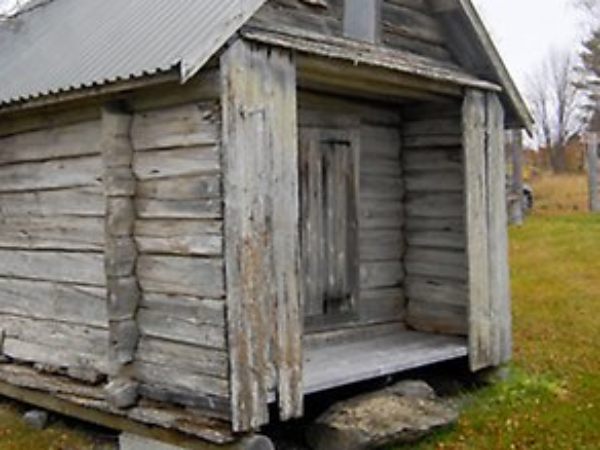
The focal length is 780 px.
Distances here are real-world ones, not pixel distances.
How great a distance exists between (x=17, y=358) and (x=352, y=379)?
11.5 feet

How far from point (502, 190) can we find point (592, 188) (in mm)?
22826

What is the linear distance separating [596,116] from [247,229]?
50.9m

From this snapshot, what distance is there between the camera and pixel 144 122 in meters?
6.56

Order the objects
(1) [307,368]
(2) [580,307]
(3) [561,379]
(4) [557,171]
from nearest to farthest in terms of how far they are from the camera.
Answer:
1. (1) [307,368]
2. (3) [561,379]
3. (2) [580,307]
4. (4) [557,171]

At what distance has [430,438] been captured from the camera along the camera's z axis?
7.45 metres

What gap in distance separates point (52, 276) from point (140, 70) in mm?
2697

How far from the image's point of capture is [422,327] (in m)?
9.38

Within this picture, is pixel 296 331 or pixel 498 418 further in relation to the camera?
pixel 498 418

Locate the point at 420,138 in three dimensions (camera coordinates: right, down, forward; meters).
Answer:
(1.39, -1.02, 9.33)

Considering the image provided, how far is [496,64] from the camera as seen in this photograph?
29.0ft

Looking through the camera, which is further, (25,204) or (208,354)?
(25,204)

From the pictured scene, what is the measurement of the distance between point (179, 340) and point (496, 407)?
3806mm

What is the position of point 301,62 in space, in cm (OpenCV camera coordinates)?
(0, -139, 665)

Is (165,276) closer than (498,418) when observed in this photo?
Yes

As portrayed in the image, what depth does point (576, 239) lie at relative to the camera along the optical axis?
2111 cm

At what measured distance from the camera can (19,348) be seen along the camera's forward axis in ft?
26.1

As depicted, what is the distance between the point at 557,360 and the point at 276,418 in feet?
16.1

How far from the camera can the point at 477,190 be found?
8.69 meters

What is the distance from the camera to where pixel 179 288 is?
20.8 ft

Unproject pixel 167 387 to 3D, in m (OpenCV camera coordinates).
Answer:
(-1.11, 1.35, 6.48)

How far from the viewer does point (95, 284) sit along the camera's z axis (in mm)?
7058

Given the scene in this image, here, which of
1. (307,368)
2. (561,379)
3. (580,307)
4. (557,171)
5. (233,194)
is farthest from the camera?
(557,171)
